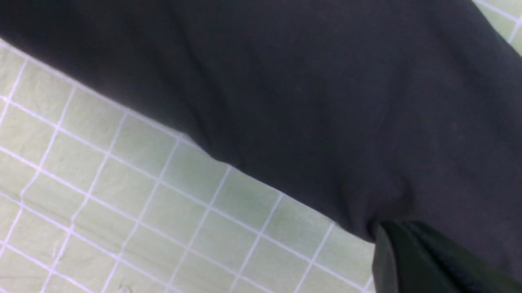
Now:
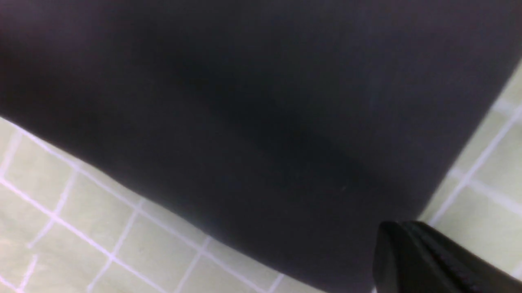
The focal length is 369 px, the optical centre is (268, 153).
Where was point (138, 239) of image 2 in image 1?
[60, 150]
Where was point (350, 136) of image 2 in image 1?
[205, 52]
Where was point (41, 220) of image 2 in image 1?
out of view
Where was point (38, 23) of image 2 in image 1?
out of view
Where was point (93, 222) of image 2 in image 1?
[23, 143]
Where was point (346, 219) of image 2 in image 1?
[210, 112]
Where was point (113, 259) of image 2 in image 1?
[40, 170]
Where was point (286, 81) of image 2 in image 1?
[160, 18]
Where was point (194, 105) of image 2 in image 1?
[97, 40]
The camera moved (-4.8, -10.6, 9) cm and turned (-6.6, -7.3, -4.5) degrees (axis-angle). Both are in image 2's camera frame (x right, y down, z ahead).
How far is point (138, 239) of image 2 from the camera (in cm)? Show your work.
In image 1: (60, 150)
Lens distortion: small
Without the rotation = (60, 150) rotated by (6.6, 7.3, 4.5) degrees = (119, 95)
Disparity in y = 95 − 239 = -144 px
Pixels from centre = 95 − 153 = -58 px
Depth = (focal length × move down − pixels from centre × move ahead) ÷ disparity = (369 × (-10.6) − (-58) × 9) ÷ (-144) = (-3911.4 − (-522)) ÷ (-144) = -3389.4 ÷ (-144) = 23.5 cm
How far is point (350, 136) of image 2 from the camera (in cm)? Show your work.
In image 1: (205, 52)
Lens distortion: small
Without the rotation = (205, 52) rotated by (6.6, 7.3, 4.5) degrees = (261, 3)
Disparity in y = 3 − 136 = -133 px
Pixels from centre = 3 − 153 = -150 px
Depth = (focal length × move down − pixels from centre × move ahead) ÷ disparity = (369 × (-10.6) − (-150) × 9) ÷ (-133) = (-3911.4 − (-1350)) ÷ (-133) = -2561.4 ÷ (-133) = 19.3 cm
